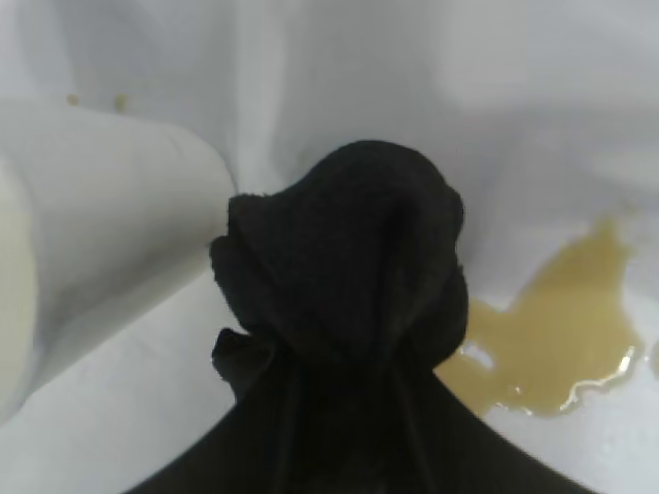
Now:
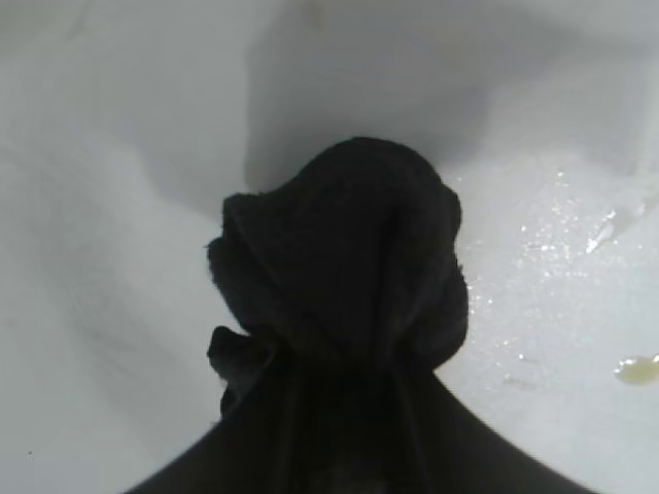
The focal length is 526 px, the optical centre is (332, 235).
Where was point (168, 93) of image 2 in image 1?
hidden
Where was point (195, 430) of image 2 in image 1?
out of view
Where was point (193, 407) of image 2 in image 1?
out of view
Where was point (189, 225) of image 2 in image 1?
hidden
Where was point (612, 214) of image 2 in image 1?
out of view
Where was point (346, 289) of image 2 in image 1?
moved
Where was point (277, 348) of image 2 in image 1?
on the gripper
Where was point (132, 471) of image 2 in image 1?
out of view
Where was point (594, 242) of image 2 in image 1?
out of view
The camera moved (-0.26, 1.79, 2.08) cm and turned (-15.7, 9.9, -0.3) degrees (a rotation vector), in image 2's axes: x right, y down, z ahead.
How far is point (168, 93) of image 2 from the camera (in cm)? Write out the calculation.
In image 1: hidden, so can't triangulate
Depth by eye ~ 14.3 cm
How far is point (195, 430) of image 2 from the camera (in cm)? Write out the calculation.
In image 1: out of view, so can't triangulate
Depth by eye ~ 19.3 cm
